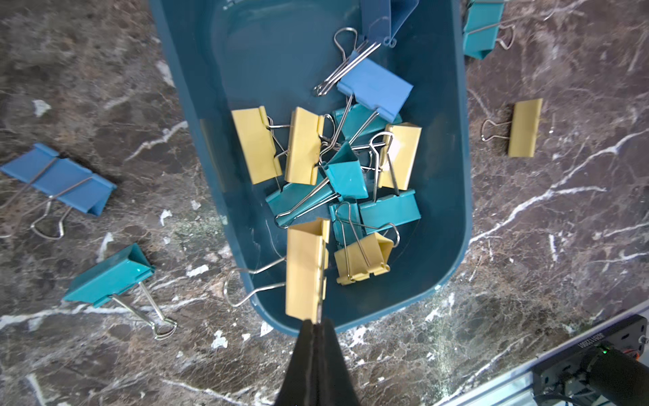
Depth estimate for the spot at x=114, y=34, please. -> 155 millimeters
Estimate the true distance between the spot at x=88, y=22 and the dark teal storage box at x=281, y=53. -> 127 millimeters
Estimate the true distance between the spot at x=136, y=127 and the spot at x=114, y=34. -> 57 millimeters
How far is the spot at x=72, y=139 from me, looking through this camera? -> 161 millimeters
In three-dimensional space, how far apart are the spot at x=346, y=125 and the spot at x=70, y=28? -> 196 millimeters
